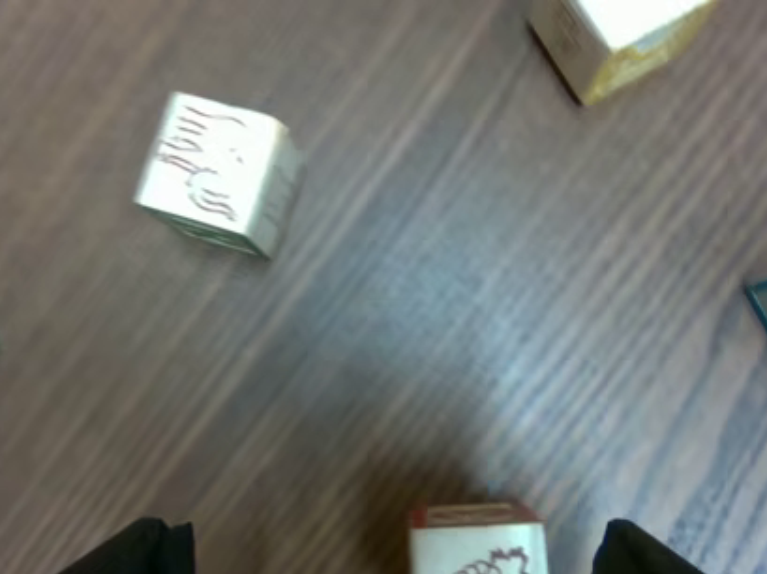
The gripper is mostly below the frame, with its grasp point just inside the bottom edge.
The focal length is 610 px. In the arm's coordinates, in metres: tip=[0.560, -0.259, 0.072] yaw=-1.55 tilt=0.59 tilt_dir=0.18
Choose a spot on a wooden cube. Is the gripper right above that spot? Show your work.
Wooden cube: at (477, 544)
Going straight down, the gripper lands at: (392, 494)
Gap right in the image ≈ 0.021 m
Gap up in the image ≈ -0.006 m
Image right, in the arm's axes = (cos(yaw), sin(yaw)) = (cos(-1.55), sin(-1.55)) = (0.021, -1.000)
Image up, in the arm's axes = (-sin(yaw), cos(yaw)) = (1.000, 0.021)
Move = gap right × image right + gap up × image up = 0.021 × (0.021, -1.000) + (-0.006) × (1.000, 0.021) = (-0.006, -0.021) m
Target = tip + move = (0.560, -0.259) + (-0.006, -0.021) = (0.554, -0.280) m
Length of the move = √((-0.006)² + (-0.021)²) = 0.022 m
Lined up (within 0.02 m)? 0.022 ≥ 0.02, so no
